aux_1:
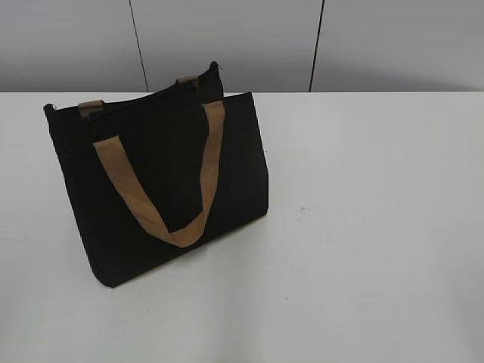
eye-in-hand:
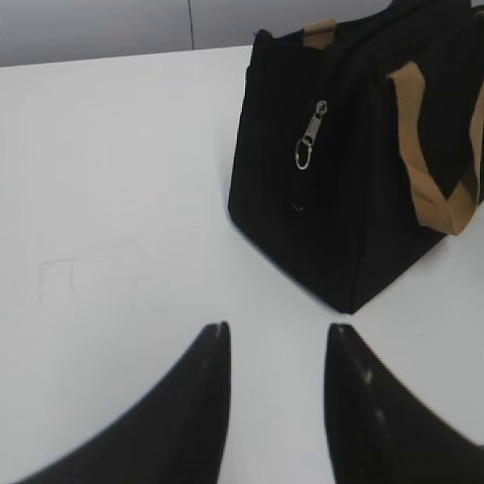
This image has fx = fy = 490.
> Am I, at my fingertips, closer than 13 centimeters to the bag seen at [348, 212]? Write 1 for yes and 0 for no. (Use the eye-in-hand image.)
0
